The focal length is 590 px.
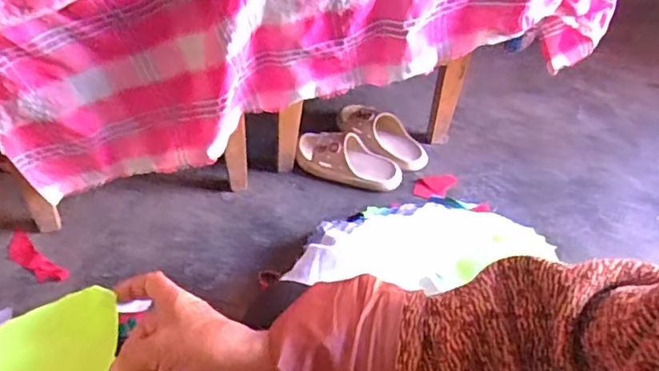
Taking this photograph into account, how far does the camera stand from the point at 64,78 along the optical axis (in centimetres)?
83.8

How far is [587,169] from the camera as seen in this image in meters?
1.243

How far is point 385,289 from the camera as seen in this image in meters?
0.413

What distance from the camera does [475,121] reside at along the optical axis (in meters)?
1.294

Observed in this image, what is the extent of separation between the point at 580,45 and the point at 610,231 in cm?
36.6

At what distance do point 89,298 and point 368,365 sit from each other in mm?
230

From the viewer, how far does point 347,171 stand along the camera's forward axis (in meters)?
1.165

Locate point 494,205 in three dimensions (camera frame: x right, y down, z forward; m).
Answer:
(0.326, 0.039, 1.157)

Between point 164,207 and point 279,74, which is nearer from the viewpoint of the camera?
point 279,74

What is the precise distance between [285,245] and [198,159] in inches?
9.25

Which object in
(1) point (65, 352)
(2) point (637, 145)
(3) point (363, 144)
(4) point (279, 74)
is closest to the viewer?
(1) point (65, 352)

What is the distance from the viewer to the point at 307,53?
0.858m

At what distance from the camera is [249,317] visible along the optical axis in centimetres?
95.8

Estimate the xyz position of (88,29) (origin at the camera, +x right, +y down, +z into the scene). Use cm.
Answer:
(-32.9, -21.4, 80.0)

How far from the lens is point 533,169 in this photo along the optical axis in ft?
4.033

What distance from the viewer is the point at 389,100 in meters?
1.330

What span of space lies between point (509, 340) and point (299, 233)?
29.50 inches

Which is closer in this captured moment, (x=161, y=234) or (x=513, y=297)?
(x=513, y=297)

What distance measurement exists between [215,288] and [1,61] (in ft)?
1.550

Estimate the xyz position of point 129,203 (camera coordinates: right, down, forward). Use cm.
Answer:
(-37.6, 3.4, 109.9)

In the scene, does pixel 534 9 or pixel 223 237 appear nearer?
pixel 534 9

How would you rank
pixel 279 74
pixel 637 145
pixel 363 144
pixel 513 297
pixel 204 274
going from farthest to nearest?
pixel 637 145 > pixel 363 144 > pixel 204 274 > pixel 279 74 > pixel 513 297

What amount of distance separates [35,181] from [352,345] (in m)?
0.755
